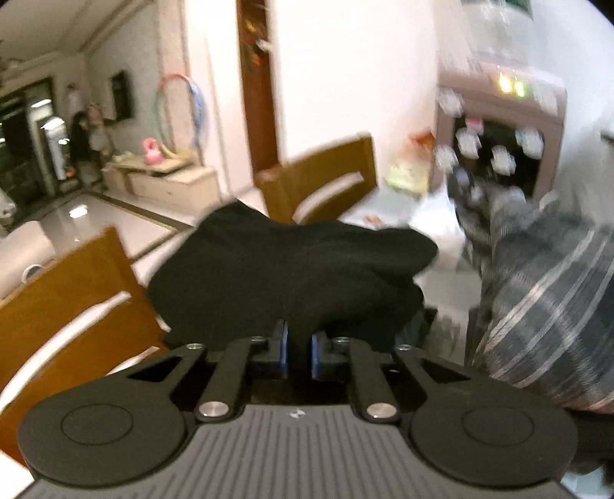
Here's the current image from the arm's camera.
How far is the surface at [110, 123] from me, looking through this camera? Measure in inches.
approx. 127.1 inches
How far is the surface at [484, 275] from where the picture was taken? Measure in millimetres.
approx. 219 millimetres
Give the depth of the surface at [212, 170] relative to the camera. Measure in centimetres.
approx. 263.6 centimetres
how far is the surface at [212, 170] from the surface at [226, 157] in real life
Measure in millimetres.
approx. 182 millimetres
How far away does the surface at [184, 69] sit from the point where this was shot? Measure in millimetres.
approx. 2183 millimetres
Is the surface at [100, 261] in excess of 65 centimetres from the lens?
no
